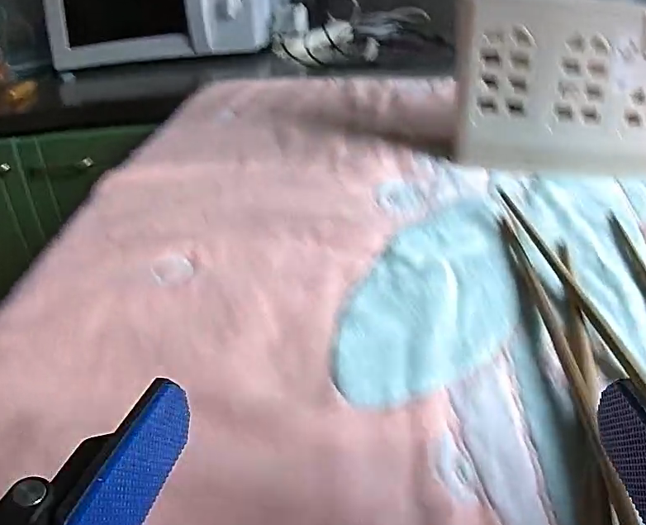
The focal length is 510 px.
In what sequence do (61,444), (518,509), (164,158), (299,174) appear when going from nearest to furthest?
(518,509), (61,444), (299,174), (164,158)

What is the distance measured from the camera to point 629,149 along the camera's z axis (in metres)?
0.359

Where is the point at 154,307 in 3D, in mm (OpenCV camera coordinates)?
(-97, 26, 281)

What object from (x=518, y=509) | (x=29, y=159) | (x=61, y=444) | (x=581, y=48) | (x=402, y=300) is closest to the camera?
(x=518, y=509)

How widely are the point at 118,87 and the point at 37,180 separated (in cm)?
22.2

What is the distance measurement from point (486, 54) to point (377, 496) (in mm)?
313

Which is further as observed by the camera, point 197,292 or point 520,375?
point 197,292

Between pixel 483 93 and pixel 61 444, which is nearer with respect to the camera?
pixel 61 444

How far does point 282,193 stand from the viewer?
1.237 ft

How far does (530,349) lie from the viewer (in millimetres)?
238

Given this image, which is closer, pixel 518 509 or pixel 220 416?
pixel 518 509

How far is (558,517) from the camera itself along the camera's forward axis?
0.540 feet

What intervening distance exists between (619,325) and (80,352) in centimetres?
29.3

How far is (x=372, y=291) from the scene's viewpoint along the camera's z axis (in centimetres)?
28.1

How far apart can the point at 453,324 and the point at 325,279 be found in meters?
0.077

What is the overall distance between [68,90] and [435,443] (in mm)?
850

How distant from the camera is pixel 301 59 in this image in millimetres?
769

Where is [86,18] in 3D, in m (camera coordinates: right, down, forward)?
(-0.456, -0.438, 0.797)

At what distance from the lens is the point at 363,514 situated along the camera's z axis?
17.7 cm

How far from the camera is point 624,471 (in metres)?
0.088

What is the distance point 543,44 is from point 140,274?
323mm

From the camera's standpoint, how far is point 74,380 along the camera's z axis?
238mm

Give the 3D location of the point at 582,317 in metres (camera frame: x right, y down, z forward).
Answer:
(0.139, 0.031, 0.248)
